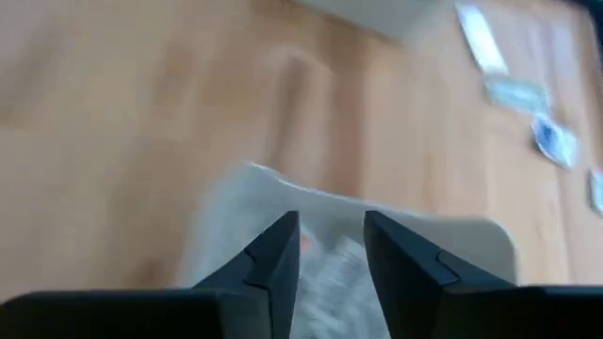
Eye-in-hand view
Q: In this image, is the small packet at (558,144) less than 0.6 m from the tips of the fingers?
A: yes
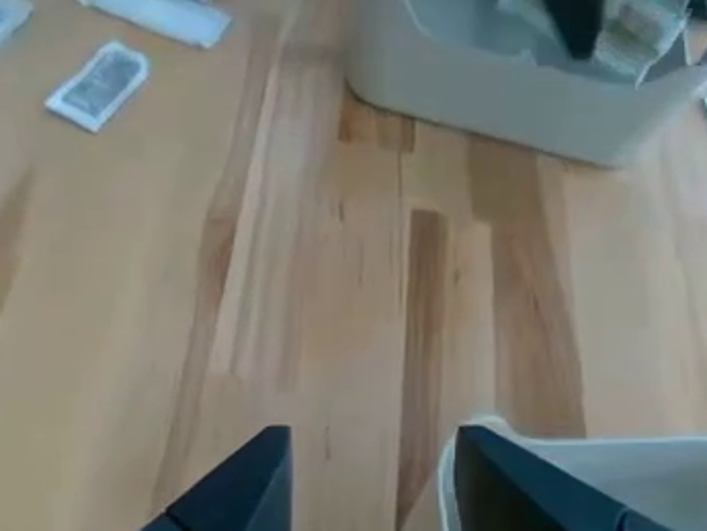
Q: In this image, is the small packet at (91,97) less than 0.5 m from the tips of the fingers?
A: yes
